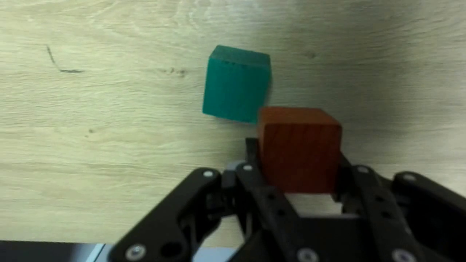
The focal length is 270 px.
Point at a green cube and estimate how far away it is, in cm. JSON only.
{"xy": [238, 66], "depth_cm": 20.9}
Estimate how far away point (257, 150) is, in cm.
14.9
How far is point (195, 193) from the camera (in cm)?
10.5
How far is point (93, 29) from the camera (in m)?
0.258
